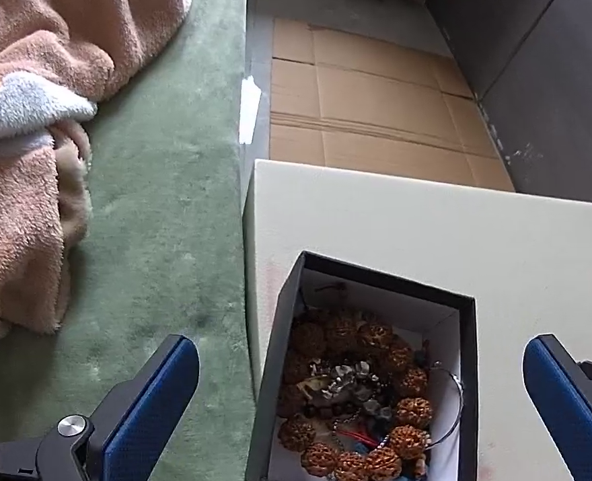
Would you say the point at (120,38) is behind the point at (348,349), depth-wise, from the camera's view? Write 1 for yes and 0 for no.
1

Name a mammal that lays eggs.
The platypus is a mammal that lays eggs.

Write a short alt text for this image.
Wrist-camera view of a dark open box of beaded jewelry on a pale tabletop.

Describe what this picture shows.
A gripper's two blue-padded fingers are held above a pale surface with an open container of brown beads and trinkets, beside a green fabric surface with a pinkish-brown blanket on it.

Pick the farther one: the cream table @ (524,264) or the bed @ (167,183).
The cream table.

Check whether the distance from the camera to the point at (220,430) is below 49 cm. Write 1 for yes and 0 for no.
1

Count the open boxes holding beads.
One box

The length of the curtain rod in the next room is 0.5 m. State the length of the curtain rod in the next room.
0.5 m

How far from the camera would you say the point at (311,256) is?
20.7 cm.

